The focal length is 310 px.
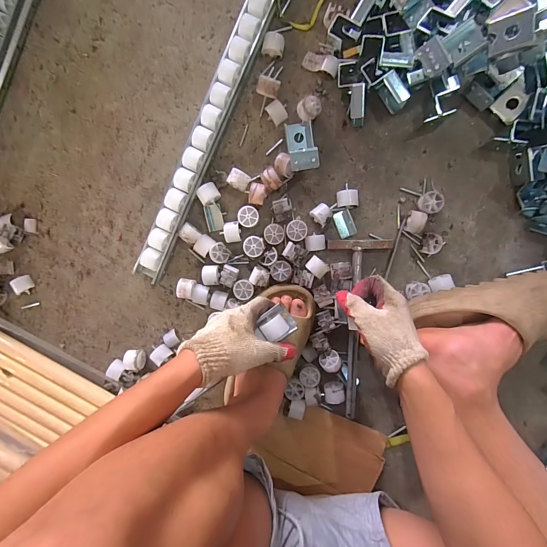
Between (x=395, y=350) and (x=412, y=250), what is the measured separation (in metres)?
0.231

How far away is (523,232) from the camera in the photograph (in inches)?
19.91

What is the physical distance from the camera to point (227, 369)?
0.350m

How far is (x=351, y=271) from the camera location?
0.503 m

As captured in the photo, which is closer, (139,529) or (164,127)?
(139,529)

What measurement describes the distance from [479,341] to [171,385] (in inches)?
15.79

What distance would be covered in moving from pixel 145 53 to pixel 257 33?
0.654 ft

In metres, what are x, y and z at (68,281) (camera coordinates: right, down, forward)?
(-0.383, 0.015, 0.573)

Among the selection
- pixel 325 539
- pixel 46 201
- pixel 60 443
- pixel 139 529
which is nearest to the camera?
pixel 139 529

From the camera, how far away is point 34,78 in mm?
535

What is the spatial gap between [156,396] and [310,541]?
275 millimetres

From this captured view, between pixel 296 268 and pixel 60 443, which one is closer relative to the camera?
pixel 60 443

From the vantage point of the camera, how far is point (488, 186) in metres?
0.505

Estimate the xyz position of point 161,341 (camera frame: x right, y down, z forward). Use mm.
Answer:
(-209, 127, 573)

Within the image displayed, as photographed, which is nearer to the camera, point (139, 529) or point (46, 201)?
point (139, 529)

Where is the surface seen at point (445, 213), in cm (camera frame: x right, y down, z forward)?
(28.7, -10.0, 51.2)

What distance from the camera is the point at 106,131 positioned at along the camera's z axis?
0.537 metres

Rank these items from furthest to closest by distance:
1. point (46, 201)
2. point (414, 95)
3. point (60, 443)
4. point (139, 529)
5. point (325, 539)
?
point (46, 201) → point (414, 95) → point (325, 539) → point (60, 443) → point (139, 529)

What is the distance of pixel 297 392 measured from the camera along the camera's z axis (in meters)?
0.532

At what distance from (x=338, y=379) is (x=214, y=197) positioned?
37.9 centimetres

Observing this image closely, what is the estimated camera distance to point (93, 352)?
1.922ft

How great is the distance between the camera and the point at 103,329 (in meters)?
0.578

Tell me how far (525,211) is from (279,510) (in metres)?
0.589
